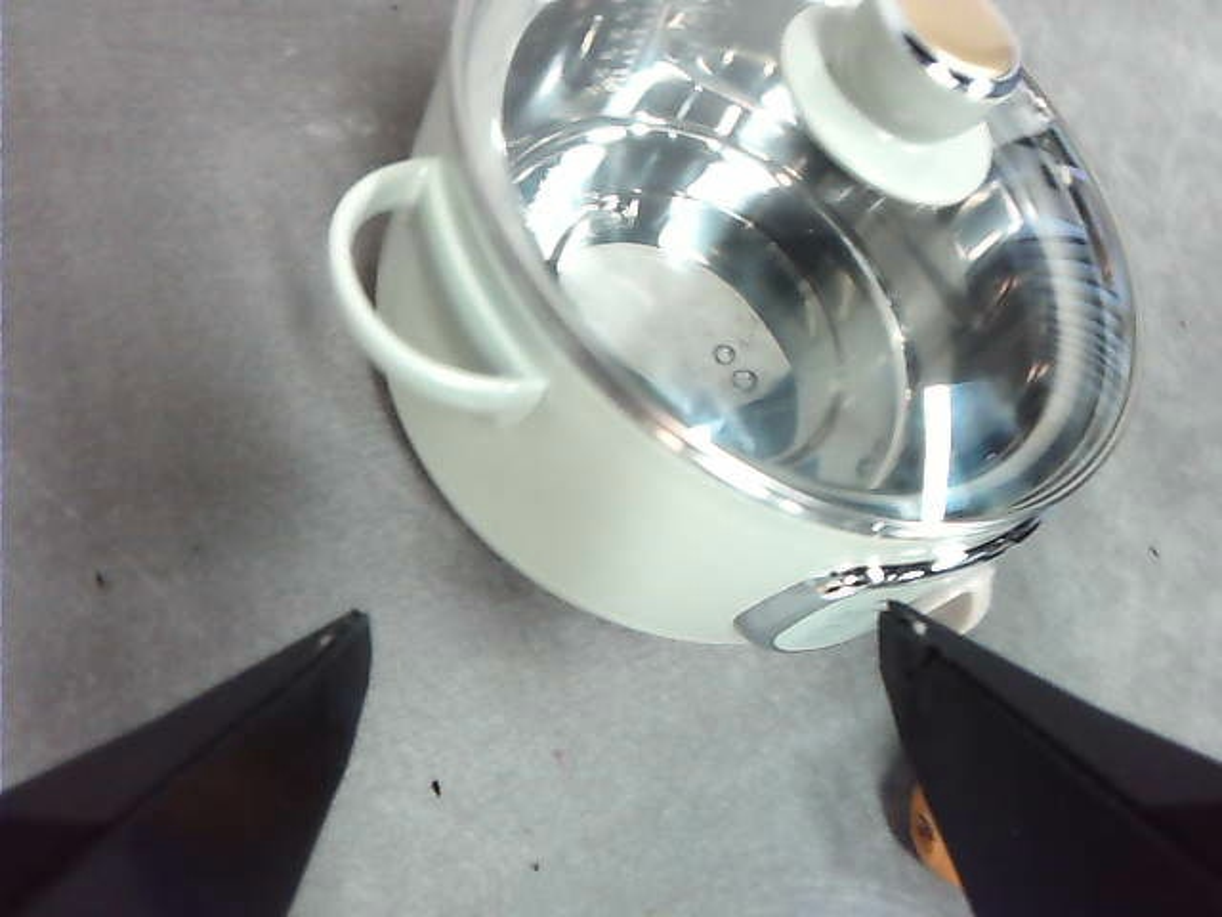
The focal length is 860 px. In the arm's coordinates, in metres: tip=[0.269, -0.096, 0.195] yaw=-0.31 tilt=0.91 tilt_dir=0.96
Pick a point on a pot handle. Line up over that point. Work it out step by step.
Pot handle: at (409, 186)
Where the gripper would land: (429, 795)
Error right in the picture ≈ -0.039 m
Error up in the picture ≈ 0.139 m
Picture right, in the arm's axes = (cos(yaw), sin(yaw)) = (cos(-0.31), sin(-0.31)) = (0.952, -0.305)
Picture up, in the arm's axes = (-sin(yaw), cos(yaw)) = (0.305, 0.952)
Move = error right × picture right + error up × picture up = -0.039 × (0.952, -0.305) + 0.139 × (0.305, 0.952) = (0.005, 0.144) m
Goal = tip + move = (0.269, -0.096) + (0.005, 0.144) = (0.274, 0.048) m
Length of the move = √(0.005² + 0.144²) = 0.144 m
Lined up already (within 0.02 m)? 0.144 ≥ 0.02, so no
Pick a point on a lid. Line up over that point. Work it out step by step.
Lid: at (821, 237)
Where the gripper would land: (429, 795)
Error right in the picture ≈ 0.140 m
Error up in the picture ≈ 0.230 m
Picture right, in the arm's axes = (cos(yaw), sin(yaw)) = (cos(-0.31), sin(-0.31)) = (0.952, -0.305)
Picture up, in the arm's axes = (-sin(yaw), cos(yaw)) = (0.305, 0.952)
Move = error right × picture right + error up × picture up = 0.140 × (0.952, -0.305) + 0.230 × (0.305, 0.952) = (0.203, 0.176) m
Goal = tip + move = (0.269, -0.096) + (0.203, 0.176) = (0.472, 0.080) m
Length of the move = √(0.203² + 0.176²) = 0.269 m
Lined up already (within 0.02 m)? 0.269 ≥ 0.02, so no
